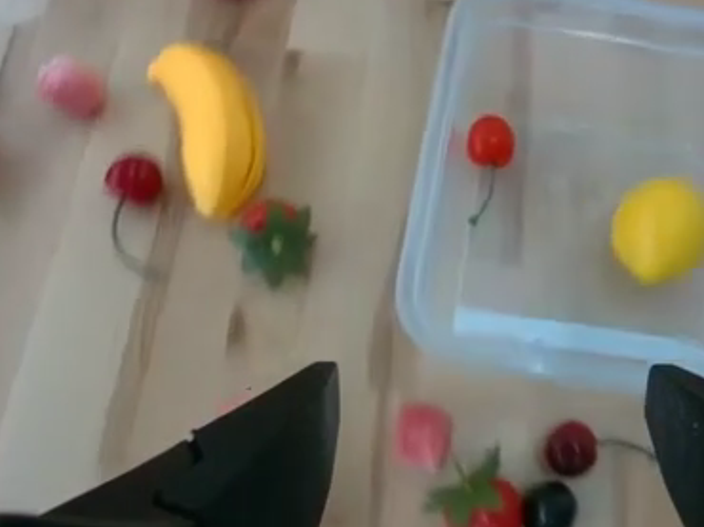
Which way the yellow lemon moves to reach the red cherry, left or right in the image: left.
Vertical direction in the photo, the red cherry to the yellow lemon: down.
